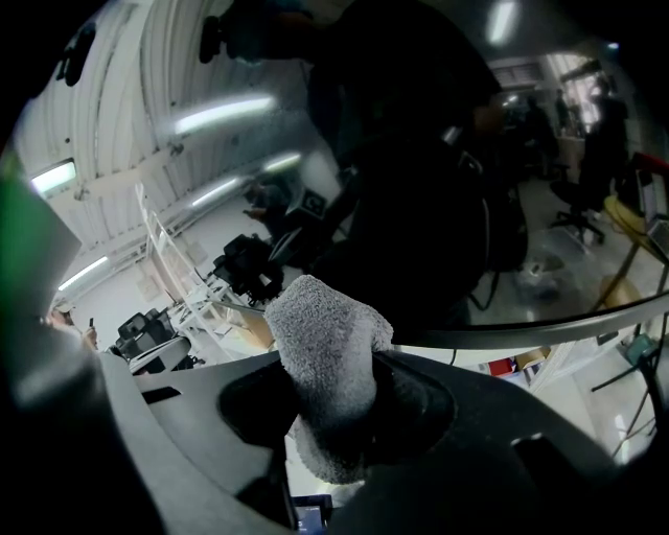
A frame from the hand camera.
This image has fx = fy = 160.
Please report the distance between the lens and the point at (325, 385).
It's 6.6 centimeters away.

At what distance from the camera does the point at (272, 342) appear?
That's 81.3 centimeters.

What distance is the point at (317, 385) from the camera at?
6.6 centimeters or so.

